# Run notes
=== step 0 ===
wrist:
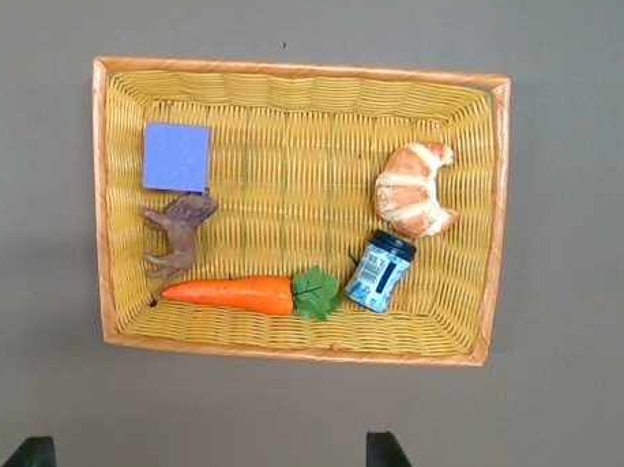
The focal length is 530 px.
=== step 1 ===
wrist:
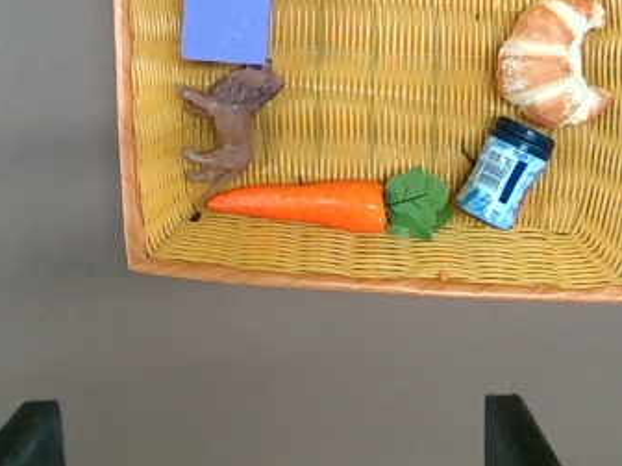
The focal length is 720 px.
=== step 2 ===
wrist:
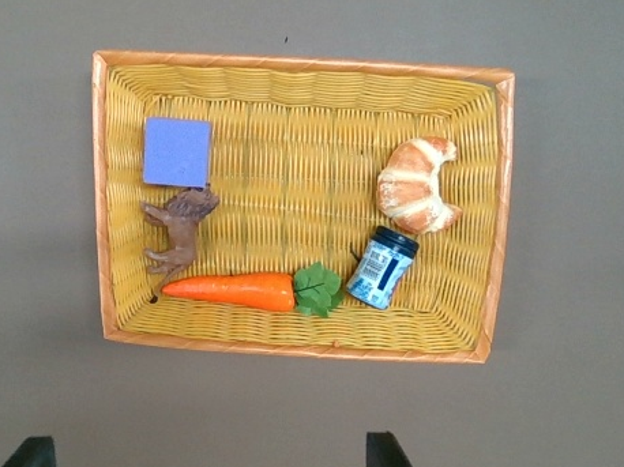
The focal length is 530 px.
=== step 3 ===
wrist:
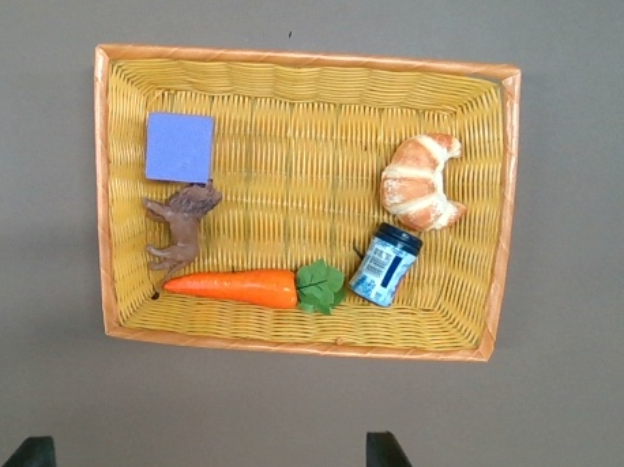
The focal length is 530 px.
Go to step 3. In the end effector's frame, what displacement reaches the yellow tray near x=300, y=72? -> Right 62 millimeters; up 184 millimeters; forward 344 millimeters.
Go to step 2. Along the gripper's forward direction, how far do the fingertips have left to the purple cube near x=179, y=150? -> 345 millimeters.
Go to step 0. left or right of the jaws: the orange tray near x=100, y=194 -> Left.
